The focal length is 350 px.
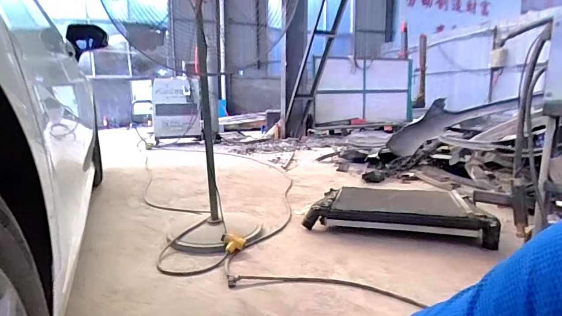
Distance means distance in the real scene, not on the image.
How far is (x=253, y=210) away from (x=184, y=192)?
29.98 inches

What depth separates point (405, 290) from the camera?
1174 millimetres

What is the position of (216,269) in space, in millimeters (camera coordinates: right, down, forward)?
(-246, 427, 1347)

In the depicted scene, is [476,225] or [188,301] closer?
[188,301]

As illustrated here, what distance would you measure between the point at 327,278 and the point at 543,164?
791 millimetres

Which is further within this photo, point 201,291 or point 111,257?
point 111,257

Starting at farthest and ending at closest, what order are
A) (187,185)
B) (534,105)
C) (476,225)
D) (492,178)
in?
(187,185)
(492,178)
(476,225)
(534,105)

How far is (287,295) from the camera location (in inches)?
46.02

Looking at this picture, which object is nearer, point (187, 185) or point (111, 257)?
point (111, 257)

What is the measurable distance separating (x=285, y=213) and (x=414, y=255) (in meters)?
0.795

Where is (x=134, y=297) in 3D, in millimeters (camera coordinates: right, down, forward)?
(-487, 465, 1170)

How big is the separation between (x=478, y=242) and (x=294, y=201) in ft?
3.655

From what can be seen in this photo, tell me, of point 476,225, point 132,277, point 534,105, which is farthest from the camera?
point 476,225

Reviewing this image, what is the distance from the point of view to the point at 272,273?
4.287 feet

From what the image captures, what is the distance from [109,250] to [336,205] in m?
1.051

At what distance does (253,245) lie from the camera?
1.575m

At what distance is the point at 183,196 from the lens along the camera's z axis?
254.0 cm

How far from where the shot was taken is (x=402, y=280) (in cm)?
122.7

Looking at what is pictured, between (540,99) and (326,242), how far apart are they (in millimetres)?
965

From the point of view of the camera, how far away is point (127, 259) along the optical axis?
1.437 meters

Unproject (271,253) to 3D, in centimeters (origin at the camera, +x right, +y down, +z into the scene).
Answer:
(-4.2, 40.3, 147.5)

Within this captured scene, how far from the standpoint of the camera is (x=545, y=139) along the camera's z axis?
3.537 feet

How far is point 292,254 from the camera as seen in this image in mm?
1469
